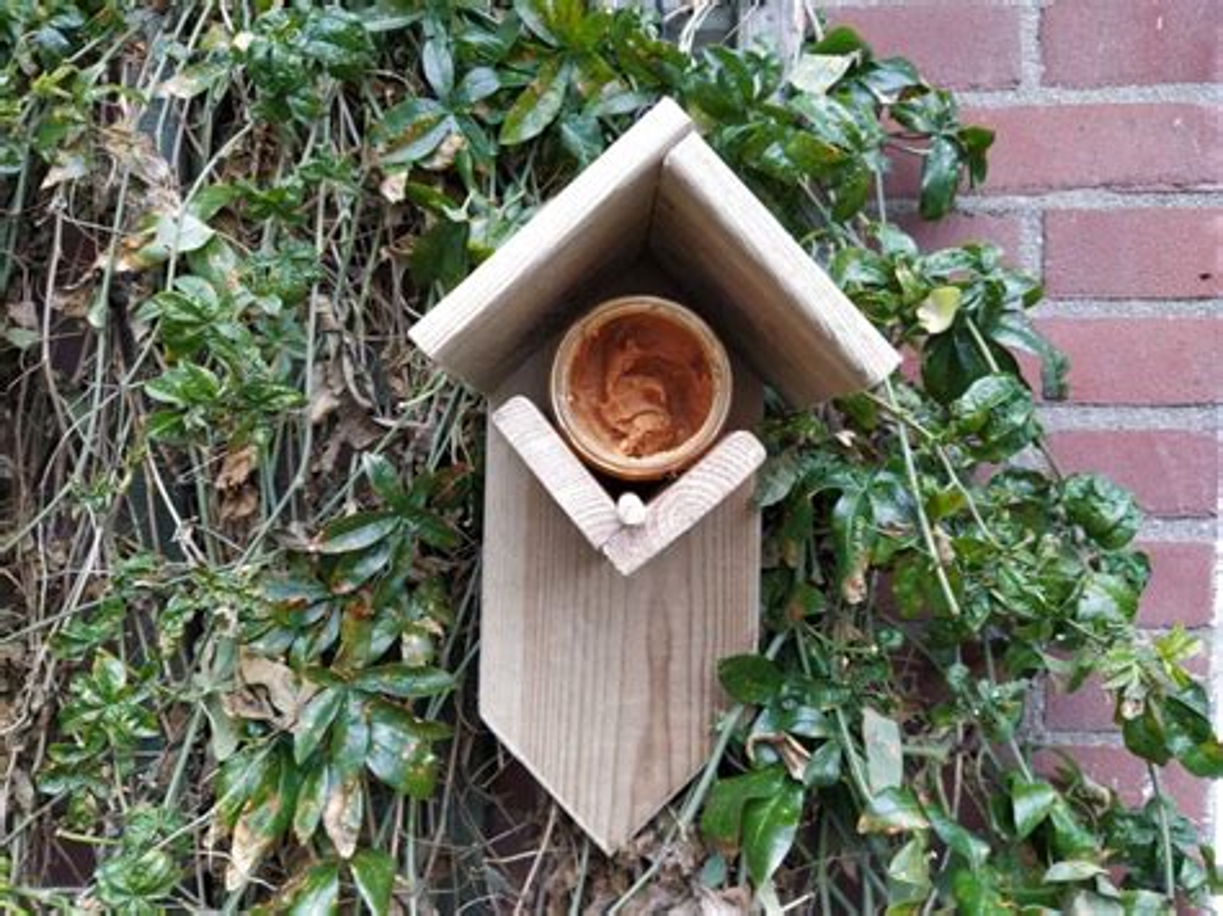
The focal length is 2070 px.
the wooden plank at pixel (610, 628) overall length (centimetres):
26
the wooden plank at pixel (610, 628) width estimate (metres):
0.12
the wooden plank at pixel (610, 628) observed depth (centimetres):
93
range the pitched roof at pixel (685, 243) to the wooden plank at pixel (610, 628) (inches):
7
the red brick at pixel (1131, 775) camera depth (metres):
1.01
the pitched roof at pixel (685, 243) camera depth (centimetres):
88
